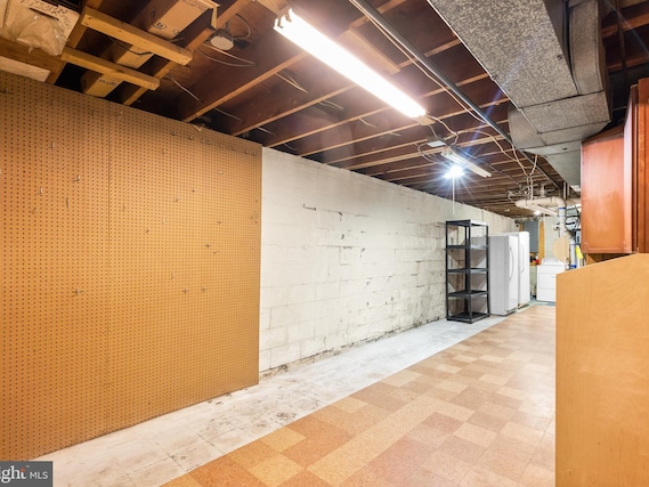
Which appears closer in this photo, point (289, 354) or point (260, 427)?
point (260, 427)

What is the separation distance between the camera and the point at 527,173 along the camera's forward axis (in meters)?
4.51

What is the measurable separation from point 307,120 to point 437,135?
1.25 meters

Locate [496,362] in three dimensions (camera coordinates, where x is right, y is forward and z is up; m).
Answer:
(2.06, 3.80, -1.41)

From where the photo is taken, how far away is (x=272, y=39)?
77.4 inches

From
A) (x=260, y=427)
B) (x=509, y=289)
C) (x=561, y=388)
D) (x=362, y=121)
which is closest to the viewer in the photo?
(x=561, y=388)

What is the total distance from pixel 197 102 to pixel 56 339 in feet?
6.28

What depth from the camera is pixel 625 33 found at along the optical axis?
5.91 ft

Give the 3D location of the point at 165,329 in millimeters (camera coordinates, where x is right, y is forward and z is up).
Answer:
(-1257, 2660, -682)

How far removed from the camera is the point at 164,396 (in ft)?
8.70

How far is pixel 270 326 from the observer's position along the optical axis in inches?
135

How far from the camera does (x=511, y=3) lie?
3.91 feet

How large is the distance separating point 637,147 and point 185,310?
10.4 ft

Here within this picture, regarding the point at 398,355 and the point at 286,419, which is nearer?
the point at 286,419

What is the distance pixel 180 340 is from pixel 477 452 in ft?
7.70

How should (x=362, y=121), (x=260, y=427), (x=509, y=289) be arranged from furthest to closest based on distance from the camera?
1. (x=509, y=289)
2. (x=362, y=121)
3. (x=260, y=427)

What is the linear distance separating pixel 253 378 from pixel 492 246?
223 inches

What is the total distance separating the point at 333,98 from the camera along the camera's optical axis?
9.00 ft

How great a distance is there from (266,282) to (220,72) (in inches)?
75.5

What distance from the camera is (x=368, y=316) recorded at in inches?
184

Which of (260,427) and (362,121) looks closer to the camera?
(260,427)

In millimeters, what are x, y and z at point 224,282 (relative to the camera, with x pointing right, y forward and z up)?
(-906, 3009, -353)

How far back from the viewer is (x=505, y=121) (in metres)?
2.68
